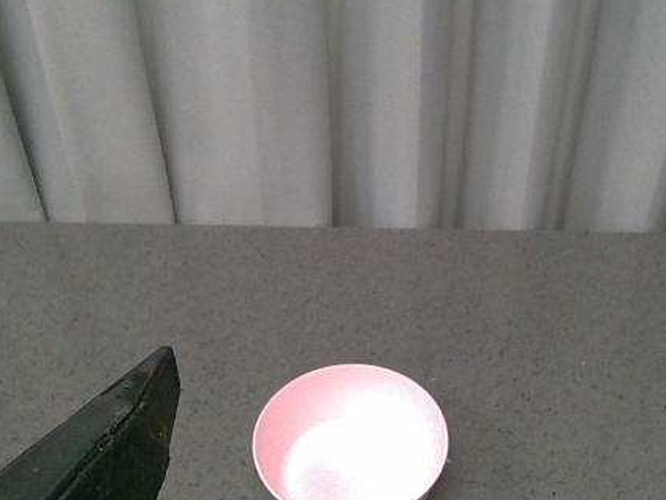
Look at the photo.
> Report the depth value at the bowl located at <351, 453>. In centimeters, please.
44.2 centimeters
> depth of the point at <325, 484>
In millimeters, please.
421 millimeters
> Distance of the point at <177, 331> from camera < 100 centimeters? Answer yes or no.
Yes
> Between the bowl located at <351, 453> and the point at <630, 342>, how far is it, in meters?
0.261 meters
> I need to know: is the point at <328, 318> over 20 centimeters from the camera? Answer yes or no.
Yes
